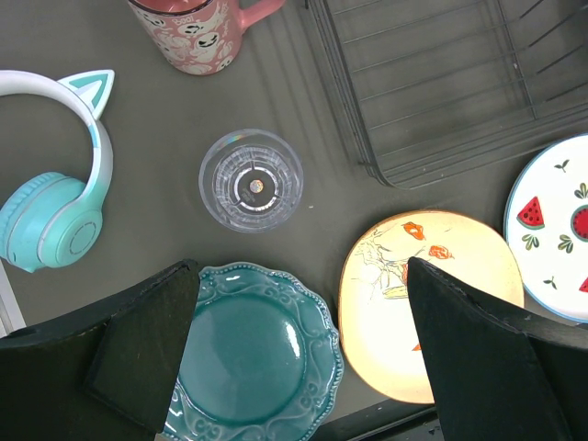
Moving the teal scalloped plate seen at (260, 376) over to the dish rack seen at (450, 87) requires a horizontal shift in the frame to the right.
For the pink mug seen at (197, 34) to get to the teal cat-ear headphones seen at (51, 216), it must be dragged across the image to the left.
Considering only the image's vertical axis, the way the dish rack seen at (450, 87) lies from the teal cat-ear headphones seen at (51, 216) is up.
